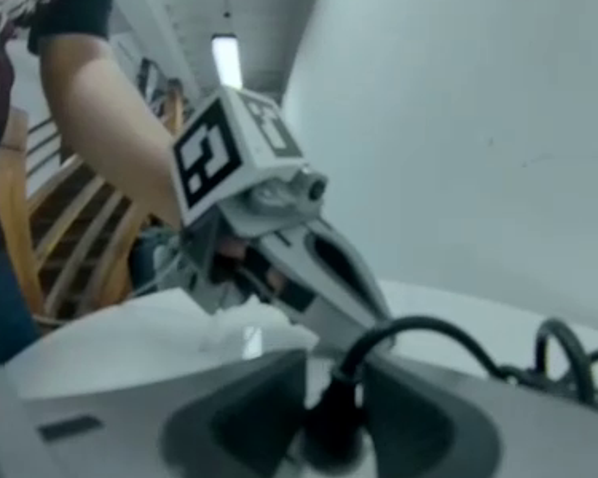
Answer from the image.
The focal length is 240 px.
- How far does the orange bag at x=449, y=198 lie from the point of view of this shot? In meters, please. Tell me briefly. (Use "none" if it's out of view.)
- none
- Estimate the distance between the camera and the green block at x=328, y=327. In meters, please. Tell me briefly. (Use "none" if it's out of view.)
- none
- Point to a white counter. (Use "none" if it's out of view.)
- x=125, y=351
